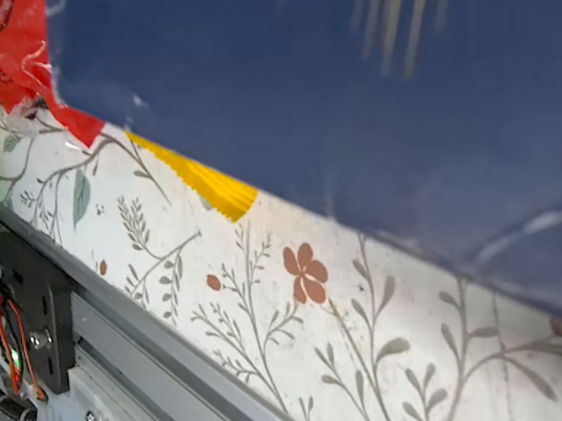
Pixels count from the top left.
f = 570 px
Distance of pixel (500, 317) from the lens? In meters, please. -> 0.123 meters
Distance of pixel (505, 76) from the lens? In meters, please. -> 0.044 meters
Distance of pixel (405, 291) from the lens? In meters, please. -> 0.142 meters
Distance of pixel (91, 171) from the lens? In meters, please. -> 0.267 meters
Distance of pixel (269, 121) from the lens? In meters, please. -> 0.065 meters
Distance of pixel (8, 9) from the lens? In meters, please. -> 0.221 meters
